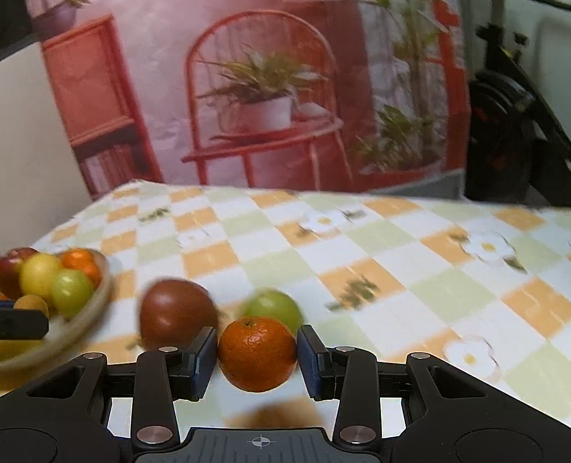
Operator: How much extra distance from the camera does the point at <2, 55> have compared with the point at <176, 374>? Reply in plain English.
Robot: Looks like 69.7 cm.
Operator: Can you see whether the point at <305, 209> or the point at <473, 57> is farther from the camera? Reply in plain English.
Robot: The point at <473, 57>.
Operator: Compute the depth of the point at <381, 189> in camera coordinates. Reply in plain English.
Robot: About 108.7 cm.
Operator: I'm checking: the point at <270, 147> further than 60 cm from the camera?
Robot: yes
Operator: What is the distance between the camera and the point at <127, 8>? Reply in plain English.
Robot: 64.3 cm from the camera.
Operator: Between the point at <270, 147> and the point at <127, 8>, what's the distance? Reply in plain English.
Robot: 53.7 cm or so.
